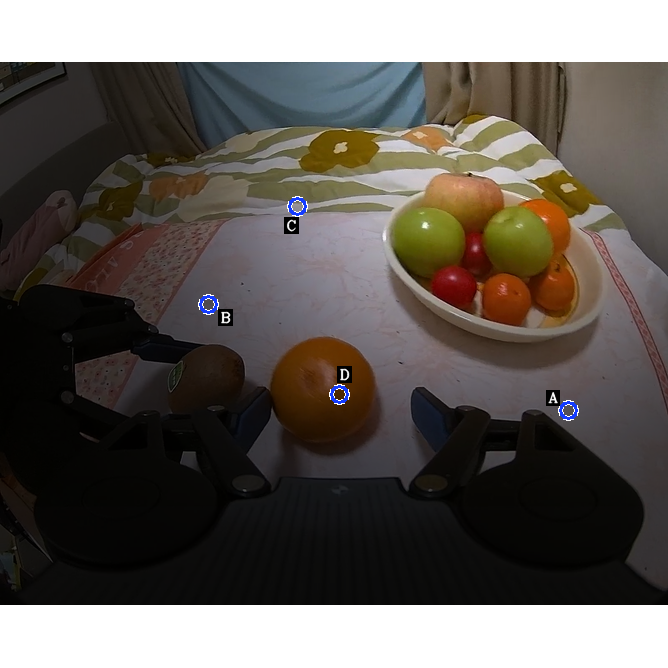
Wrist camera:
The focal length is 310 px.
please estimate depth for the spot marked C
0.73 meters.
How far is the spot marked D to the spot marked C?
0.68 meters.
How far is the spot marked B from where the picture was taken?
0.27 meters.
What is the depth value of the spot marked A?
0.16 meters.
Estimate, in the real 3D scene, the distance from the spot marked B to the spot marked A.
0.30 meters.
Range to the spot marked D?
0.13 meters.
